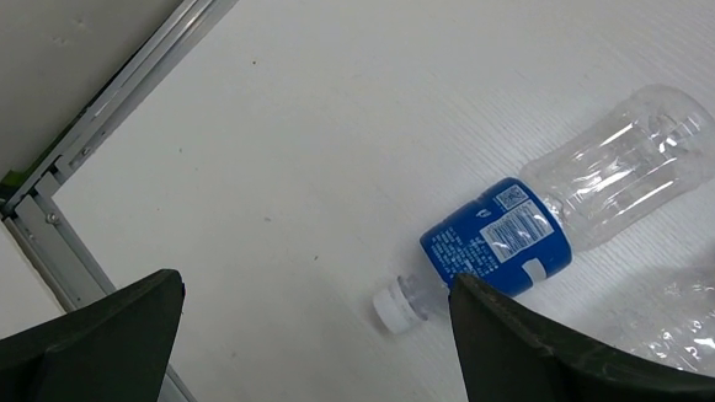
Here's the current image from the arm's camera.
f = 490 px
Query: Which of the metal rail at pixel column 132, row 89 or the blue-labelled bottle at pixel column 500, row 236 would come nearer the other if slid leftward in the camera's view?
(A) the blue-labelled bottle (B) the metal rail
Result: A
Query: If a point cloud filter discards everything beyond a cutoff distance, which of the blue-labelled bottle at pixel column 500, row 236 or the metal rail at pixel column 132, row 89 could survive while the other is cut?
(A) the blue-labelled bottle (B) the metal rail
Result: A
Query: In the camera's image, would moving the metal rail at pixel column 132, row 89 straight to the right head it toward the blue-labelled bottle at pixel column 500, row 236?
(A) yes (B) no
Result: A
